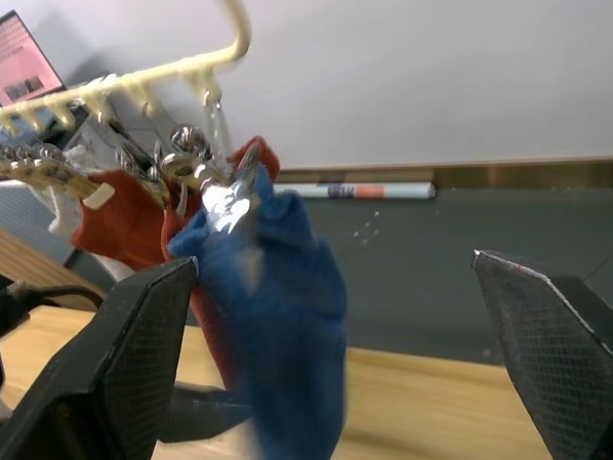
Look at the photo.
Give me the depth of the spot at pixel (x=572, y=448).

2.7 inches

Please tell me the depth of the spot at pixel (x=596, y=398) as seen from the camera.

2.5 inches

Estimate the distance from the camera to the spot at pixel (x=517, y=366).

3.3 inches

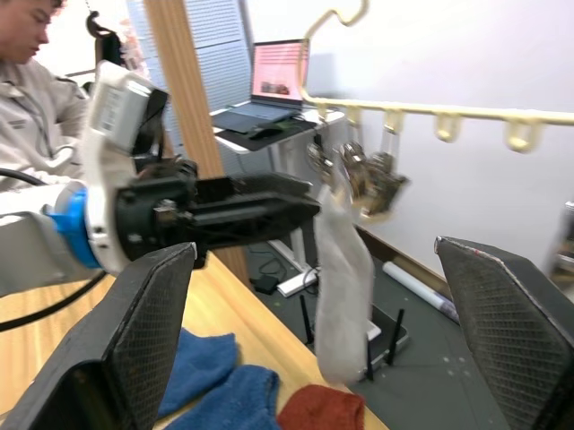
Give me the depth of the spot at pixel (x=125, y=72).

6.9 inches

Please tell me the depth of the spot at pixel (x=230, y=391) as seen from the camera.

12.4 inches

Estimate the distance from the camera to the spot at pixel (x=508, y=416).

2.8 inches

